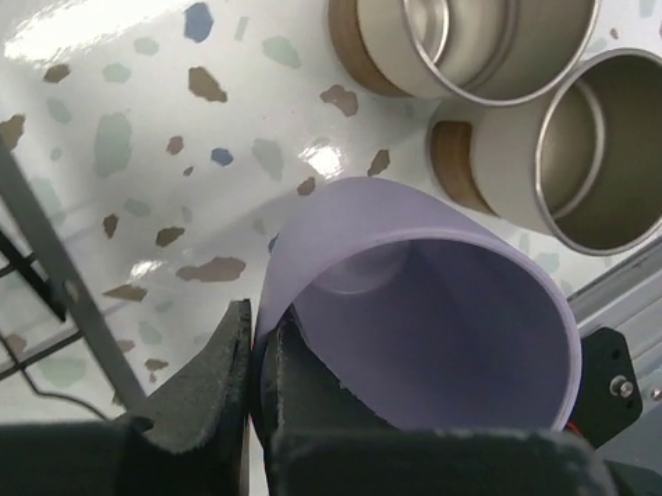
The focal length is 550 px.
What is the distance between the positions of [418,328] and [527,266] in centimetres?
6.8

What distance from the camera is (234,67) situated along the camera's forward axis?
229mm

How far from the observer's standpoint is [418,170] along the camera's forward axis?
27.4 cm

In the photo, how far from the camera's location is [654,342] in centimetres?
36.1

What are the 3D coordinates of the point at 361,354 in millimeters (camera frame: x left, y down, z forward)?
(-10, 36, 190)

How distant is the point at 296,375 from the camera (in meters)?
0.09

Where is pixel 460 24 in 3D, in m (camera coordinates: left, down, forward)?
(-0.061, -0.106, 0.254)

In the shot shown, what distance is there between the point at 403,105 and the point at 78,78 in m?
0.15

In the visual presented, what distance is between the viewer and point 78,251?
224 millimetres

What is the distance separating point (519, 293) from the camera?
0.467 ft

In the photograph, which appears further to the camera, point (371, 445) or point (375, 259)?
point (375, 259)

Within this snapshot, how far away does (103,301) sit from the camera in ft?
0.77

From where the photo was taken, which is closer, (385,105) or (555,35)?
(555,35)

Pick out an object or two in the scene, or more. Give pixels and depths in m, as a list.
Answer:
- lavender cup (428, 328): 0.185 m

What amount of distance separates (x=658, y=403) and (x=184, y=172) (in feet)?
1.12

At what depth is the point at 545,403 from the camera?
13.8cm

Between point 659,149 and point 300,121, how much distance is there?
0.497 feet

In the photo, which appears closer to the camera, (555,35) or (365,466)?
(365,466)
